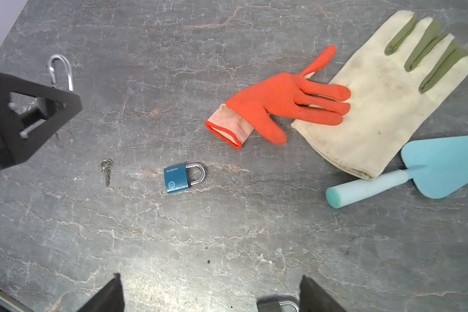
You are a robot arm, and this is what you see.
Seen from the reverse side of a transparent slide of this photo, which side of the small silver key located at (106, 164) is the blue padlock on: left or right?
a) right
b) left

b) left

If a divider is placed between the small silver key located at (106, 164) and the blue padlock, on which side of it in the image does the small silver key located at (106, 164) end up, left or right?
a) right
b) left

b) left

